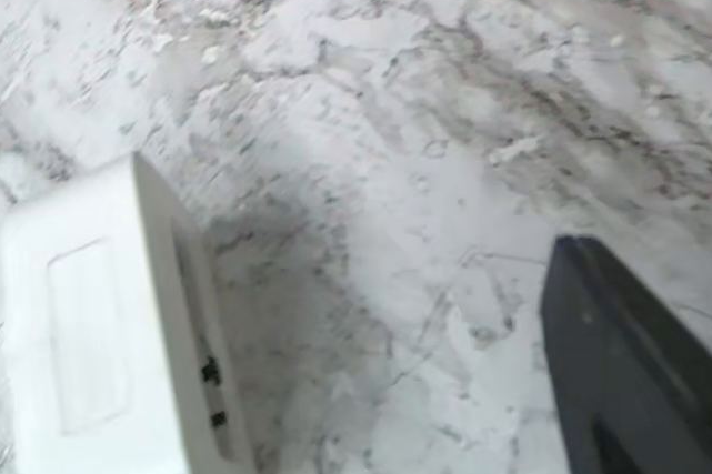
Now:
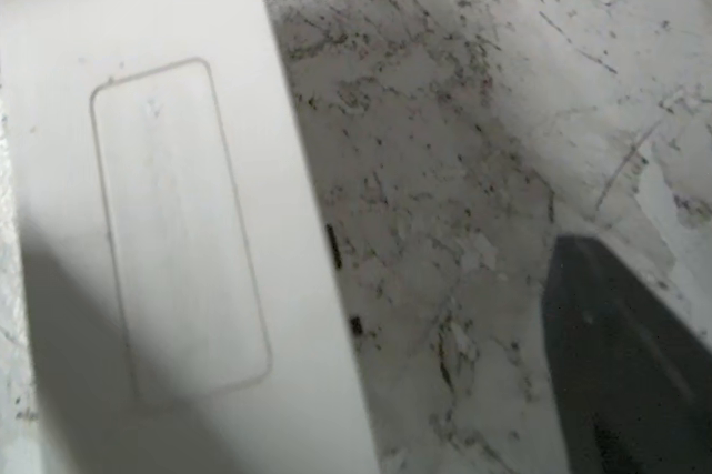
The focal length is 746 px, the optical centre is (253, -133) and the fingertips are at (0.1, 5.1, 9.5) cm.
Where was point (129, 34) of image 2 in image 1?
[69, 227]
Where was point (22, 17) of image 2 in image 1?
[12, 229]
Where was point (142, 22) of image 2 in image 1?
[77, 218]
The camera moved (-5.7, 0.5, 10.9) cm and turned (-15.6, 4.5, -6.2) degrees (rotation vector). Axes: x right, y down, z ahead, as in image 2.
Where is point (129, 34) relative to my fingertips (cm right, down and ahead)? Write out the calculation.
Same point in image 1: (69, 227)
Lens distortion: small
With the camera's turn undone = (69, 227) rotated by (15.6, -4.5, 6.2) degrees = (-2, -17)
Disparity in x = -2 − 129 = -131 px
Pixels from centre = -2 − 253 = -255 px
Depth = (focal length × move right − pixels from centre × move ahead) ÷ disparity = (746 × (-5.7) − (-255) × 10.9) ÷ (-131) = (-4252.2 − (-2779.5)) ÷ (-131) = -1472.7 ÷ (-131) = 11.2 cm
Right of the camera ≈ -1.9 cm
Down from the camera ≈ 2.3 cm
Offset = (right, down, depth) − fingertips = (-1.9, 2.3, 11.2) − (0.1, 5.1, 9.5) = (-2.0, -2.8, 1.7) cm
Would the fingertips close on that exact spot? no
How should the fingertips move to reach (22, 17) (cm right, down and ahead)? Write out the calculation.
Same point in image 1: (12, 229)
Lens distortion: small
With the camera's turn undone = (12, 229) rotated by (15.6, -4.5, 6.2) degrees = (-57, -19)
Disparity in x = -57 − 22 = -79 px
Pixels from centre = -57 − 253 = -310 px
Depth = (focal length × move right − pixels from centre × move ahead) ÷ disparity = (746 × (-5.7) − (-310) × 10.9) ÷ (-79) = (-4252.2 − (-3379)) ÷ (-79) = -873.2 ÷ (-79) = 11.1 cm
Right of the camera = (x − centre x) × depth ÷ focal length = (22 − 253) × 11.1 ÷ 746 = -3.4 cm
Down from the camera = (y − centre y) × depth ÷ focal length = (17 − (-133)) × 11.1 ÷ 746 = 2.2 cm
Offset = (right, down, depth) − fingertips = (-3.4, 2.2, 11.1) − (0.1, 5.1, 9.5) = (-3.5, -2.9, 1.6) cm
Would the fingertips close on that exact spot? no
